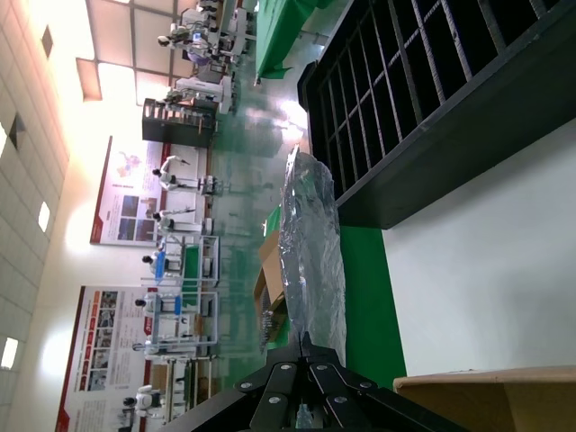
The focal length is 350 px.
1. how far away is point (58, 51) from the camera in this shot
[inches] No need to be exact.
257
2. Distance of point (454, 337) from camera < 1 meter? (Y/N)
Y
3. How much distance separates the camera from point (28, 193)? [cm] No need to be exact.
587
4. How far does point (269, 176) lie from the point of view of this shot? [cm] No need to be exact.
419
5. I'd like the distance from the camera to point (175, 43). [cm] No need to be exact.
567
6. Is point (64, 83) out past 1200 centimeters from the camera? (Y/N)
N
